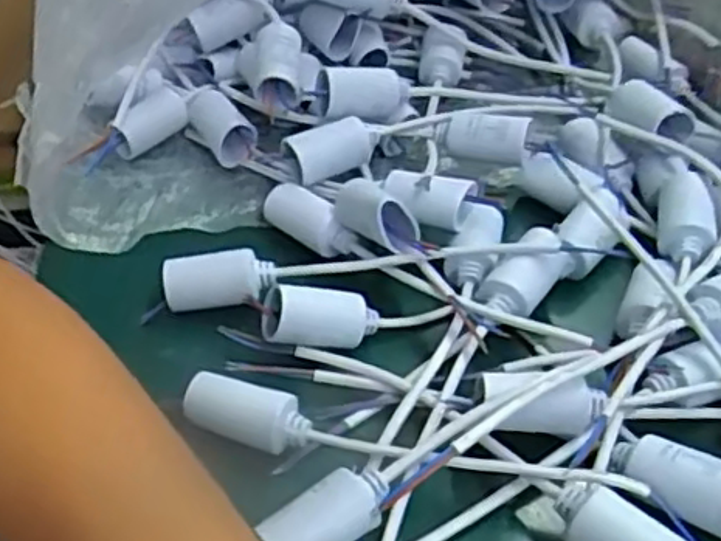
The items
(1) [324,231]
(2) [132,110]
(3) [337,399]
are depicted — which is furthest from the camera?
(2) [132,110]

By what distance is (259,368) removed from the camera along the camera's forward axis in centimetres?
40.4

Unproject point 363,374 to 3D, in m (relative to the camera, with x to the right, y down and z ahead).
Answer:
(0.001, 0.047, 0.399)

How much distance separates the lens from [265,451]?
14.57 inches

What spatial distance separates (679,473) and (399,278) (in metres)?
0.153

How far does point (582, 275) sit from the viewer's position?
1.496 feet

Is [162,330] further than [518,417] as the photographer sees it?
Yes

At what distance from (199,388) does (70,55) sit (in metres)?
0.174

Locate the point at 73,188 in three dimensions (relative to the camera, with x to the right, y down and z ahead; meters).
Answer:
(-0.157, -0.045, 0.483)

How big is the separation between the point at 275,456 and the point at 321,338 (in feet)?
0.208

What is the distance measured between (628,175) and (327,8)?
209mm

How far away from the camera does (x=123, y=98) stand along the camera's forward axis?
1.684ft

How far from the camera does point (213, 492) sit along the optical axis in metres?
0.270

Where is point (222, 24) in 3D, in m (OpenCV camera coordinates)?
(-0.084, -0.149, 0.545)

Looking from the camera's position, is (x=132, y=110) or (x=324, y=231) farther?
(x=132, y=110)

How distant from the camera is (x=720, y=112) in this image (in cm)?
52.4

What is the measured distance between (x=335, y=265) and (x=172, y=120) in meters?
0.160

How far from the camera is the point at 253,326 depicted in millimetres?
416

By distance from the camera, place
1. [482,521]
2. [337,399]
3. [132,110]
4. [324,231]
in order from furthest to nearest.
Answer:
[132,110] > [324,231] > [337,399] > [482,521]

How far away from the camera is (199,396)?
37.2cm

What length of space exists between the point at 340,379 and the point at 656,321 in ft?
0.460

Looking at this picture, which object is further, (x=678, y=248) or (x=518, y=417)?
(x=678, y=248)

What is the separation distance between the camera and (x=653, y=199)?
483mm
